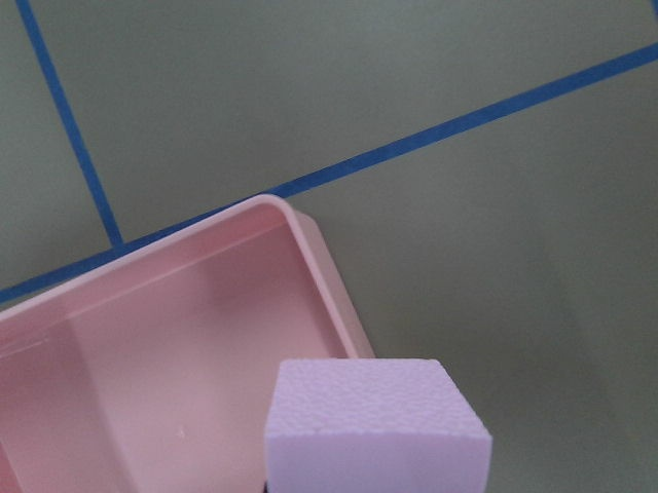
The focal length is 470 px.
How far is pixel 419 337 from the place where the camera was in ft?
1.01

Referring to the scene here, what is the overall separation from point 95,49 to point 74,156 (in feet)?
0.25

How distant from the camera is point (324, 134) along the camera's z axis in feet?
1.01

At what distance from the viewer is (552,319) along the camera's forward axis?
0.974 feet

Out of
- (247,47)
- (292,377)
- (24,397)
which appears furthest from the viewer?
(24,397)

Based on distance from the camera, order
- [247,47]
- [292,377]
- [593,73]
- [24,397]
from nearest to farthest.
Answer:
[292,377] < [593,73] < [247,47] < [24,397]

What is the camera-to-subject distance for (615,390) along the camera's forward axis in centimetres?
29.4

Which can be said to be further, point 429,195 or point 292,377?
point 429,195

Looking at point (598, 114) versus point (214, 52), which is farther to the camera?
point (214, 52)

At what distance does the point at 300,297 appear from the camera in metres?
0.32

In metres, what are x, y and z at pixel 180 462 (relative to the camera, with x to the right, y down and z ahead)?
(-0.106, 0.156, 0.339)

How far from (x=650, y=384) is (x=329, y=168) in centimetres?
24.0

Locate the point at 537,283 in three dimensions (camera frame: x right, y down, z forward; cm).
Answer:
(13.0, 2.5, 29.7)

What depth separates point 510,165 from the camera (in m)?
0.29

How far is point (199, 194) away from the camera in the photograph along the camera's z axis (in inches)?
12.76

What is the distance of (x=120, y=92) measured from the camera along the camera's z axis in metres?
0.33

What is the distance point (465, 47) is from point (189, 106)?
7.21 inches

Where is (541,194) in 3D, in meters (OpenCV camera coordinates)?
(0.131, -0.031, 0.293)

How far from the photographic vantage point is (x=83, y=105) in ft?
1.09

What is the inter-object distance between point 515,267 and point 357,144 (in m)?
0.13

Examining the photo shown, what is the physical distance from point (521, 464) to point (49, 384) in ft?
1.10

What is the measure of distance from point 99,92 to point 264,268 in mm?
170

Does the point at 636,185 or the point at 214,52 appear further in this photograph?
the point at 214,52
